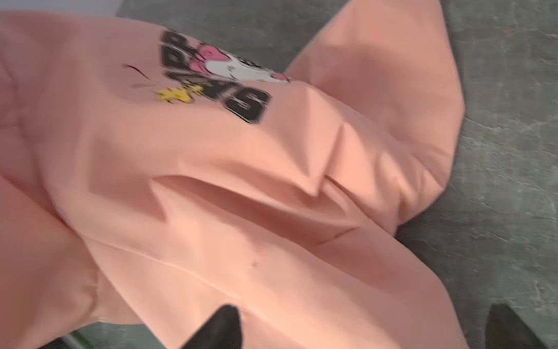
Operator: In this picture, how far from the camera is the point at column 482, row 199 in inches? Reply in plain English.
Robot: Along the camera's viewing axis, the point at column 482, row 199 is 11.8 inches out.
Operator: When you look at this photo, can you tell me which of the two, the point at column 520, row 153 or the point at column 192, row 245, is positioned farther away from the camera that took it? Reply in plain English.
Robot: Of the point at column 520, row 153 and the point at column 192, row 245, the more remote from the camera is the point at column 520, row 153.
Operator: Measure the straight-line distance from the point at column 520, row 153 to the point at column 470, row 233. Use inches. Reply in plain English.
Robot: The point at column 520, row 153 and the point at column 470, row 233 sit about 3.4 inches from each other.
